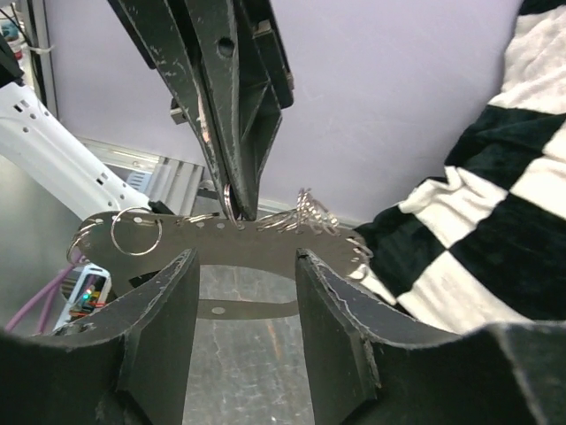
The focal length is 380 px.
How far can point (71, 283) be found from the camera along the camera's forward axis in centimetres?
50.9

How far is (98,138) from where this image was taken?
726 millimetres

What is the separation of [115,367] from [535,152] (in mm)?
615

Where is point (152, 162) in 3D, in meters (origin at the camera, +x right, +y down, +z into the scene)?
(-0.257, -0.098, 0.733)

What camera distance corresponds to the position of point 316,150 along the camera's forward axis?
2.436ft

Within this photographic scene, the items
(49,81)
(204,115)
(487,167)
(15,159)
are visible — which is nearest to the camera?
(204,115)

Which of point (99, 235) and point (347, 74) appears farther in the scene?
point (347, 74)

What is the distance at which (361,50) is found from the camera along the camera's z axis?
2.034 ft

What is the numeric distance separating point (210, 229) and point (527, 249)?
50.2cm

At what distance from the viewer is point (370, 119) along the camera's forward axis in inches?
27.61

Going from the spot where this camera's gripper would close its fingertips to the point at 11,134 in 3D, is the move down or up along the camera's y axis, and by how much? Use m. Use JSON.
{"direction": "up", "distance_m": 0.094}

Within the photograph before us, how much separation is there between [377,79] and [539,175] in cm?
27.9

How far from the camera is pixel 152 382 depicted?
0.080 m

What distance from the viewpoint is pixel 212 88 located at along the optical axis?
177mm

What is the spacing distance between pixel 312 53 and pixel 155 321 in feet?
2.014

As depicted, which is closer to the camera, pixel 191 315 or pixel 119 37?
pixel 191 315

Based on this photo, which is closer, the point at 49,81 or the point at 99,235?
the point at 99,235

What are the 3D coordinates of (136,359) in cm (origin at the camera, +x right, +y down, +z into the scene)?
(-2.7, 2.7, 6.9)

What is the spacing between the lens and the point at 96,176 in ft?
1.317

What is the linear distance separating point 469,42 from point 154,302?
0.674 metres

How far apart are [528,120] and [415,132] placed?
18.6cm

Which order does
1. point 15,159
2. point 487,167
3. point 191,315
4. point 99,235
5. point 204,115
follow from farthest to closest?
point 487,167, point 15,159, point 204,115, point 99,235, point 191,315

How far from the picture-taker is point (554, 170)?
0.525m

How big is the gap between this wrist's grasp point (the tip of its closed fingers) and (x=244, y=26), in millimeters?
117

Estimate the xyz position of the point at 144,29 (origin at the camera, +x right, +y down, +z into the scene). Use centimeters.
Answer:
(-6.4, -8.4, 17.1)

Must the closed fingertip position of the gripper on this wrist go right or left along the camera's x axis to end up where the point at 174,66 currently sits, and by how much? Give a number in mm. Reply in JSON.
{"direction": "left", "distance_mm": 37}

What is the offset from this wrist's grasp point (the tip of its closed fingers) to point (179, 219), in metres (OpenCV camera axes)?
(-0.033, -0.014, 0.023)
